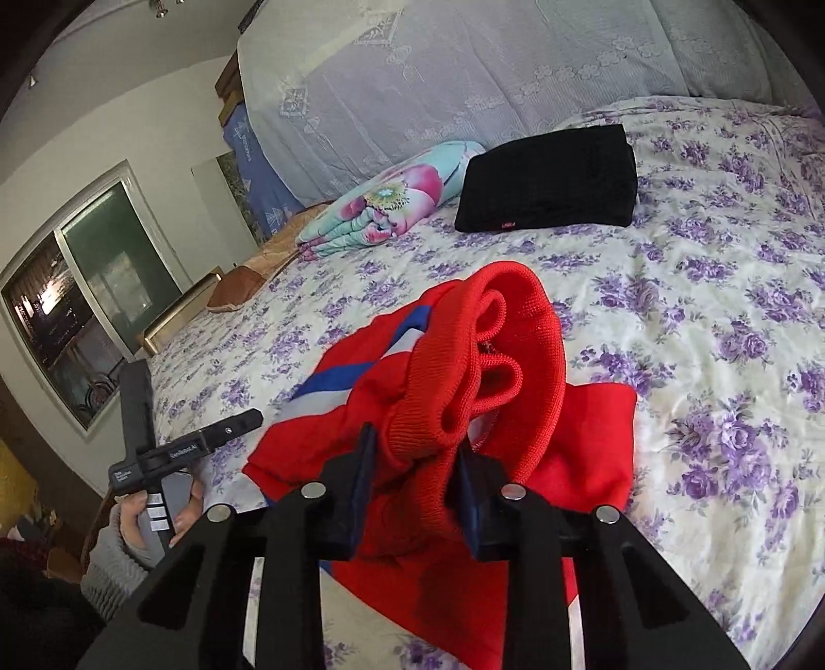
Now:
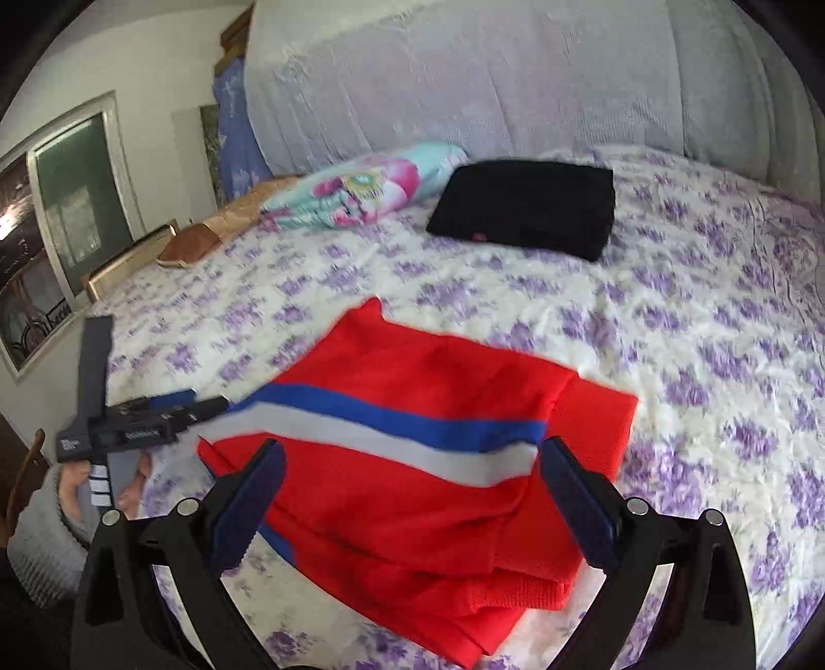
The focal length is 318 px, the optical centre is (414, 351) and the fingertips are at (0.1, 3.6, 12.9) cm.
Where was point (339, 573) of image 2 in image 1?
[375, 580]
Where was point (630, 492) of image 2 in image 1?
[689, 471]
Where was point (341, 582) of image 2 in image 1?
[377, 590]
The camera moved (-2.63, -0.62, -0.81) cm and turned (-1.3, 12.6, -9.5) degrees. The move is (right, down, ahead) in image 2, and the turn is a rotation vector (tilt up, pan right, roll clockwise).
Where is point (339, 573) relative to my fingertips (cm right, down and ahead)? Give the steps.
In image 1: (375, 580)
Lens distortion: large, but it has little effect on this depth
Without the rotation = (375, 580) rotated by (1.3, -12.6, 9.5) degrees = (263, 568)
Shift in x = 263 - 339 = -76 px
Pixels from centre = 263 - 414 = -151 px
Depth = (focal length * move right - pixels from centre * move ahead) / shift = (318 * (-2.63) - (-151) * (-0.81)) / (-76) = (-836.34 - 122.31) / (-76) = -958.65 / (-76) = 12.6 cm
Right of the camera ≈ -3.7 cm
Down from the camera ≈ 11.0 cm
Offset = (right, down, depth) - fingertips = (-3.7, 11.0, 12.6) - (0.1, 3.6, 12.9) = (-3.8, 7.4, -0.3) cm
Would closing now pinch that exact spot? no
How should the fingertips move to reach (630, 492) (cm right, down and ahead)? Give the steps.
In image 1: (689, 471)
Lens distortion: too large to triangulate
Depth ≈ 13.7 cm
Right of the camera ≈ 12.3 cm
Down from the camera ≈ 8.0 cm
Offset = (right, down, depth) - fingertips = (12.3, 8.0, 13.7) - (0.1, 3.6, 12.9) = (12.2, 4.4, 0.8) cm
Would closing now pinch that exact spot? no
